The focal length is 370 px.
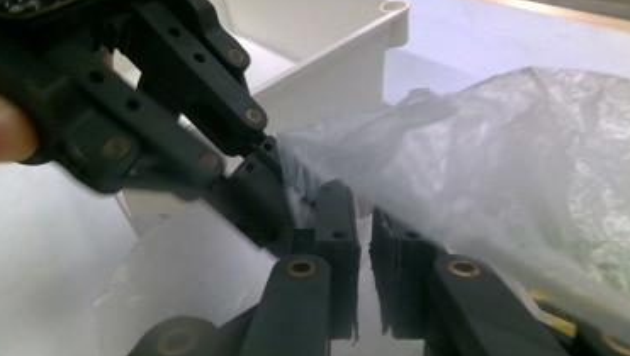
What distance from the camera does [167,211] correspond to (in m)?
0.239

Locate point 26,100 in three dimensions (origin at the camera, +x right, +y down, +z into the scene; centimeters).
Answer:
(-6.8, -1.8, 9.0)

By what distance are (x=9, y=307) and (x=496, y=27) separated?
436mm

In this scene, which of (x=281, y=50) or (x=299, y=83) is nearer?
(x=299, y=83)

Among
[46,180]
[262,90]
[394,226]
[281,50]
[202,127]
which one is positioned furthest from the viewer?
[281,50]

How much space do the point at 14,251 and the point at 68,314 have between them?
0.086 metres

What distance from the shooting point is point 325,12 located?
298mm

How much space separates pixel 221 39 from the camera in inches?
4.96

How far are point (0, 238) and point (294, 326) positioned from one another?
1.047 feet

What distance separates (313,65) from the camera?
0.209 metres

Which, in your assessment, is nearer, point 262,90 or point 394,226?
point 394,226

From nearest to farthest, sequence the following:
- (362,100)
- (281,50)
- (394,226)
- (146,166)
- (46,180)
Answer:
(394,226) < (146,166) < (362,100) < (46,180) < (281,50)

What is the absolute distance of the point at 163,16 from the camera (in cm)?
11.6

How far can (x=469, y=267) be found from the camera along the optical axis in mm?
70

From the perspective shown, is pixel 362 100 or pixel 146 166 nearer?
pixel 146 166

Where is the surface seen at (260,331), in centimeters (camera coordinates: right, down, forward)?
(-0.8, 2.3, 5.4)

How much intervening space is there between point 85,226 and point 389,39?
24.8 centimetres

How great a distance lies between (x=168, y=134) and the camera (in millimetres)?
102

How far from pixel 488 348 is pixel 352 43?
200 mm

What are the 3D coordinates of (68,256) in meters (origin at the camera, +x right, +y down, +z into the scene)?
(-0.164, 0.053, 0.250)

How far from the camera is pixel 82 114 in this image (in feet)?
0.316

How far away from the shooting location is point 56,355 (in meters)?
0.201

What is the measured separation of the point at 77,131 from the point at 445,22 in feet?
1.192
